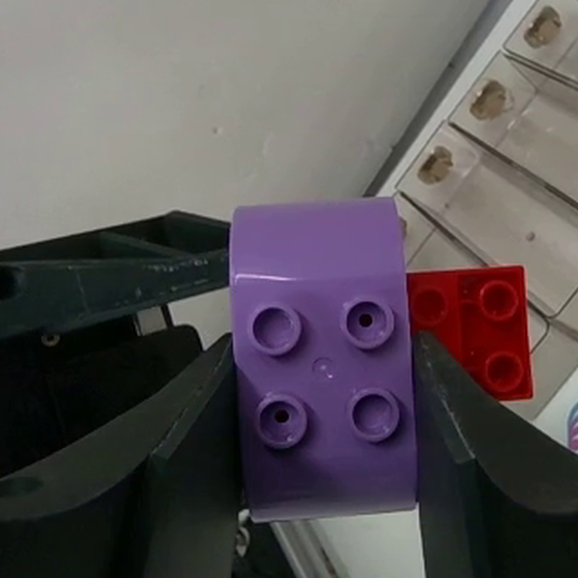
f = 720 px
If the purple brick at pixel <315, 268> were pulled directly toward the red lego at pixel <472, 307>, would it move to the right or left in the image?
right
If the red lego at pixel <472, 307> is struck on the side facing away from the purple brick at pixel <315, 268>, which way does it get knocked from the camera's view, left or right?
left
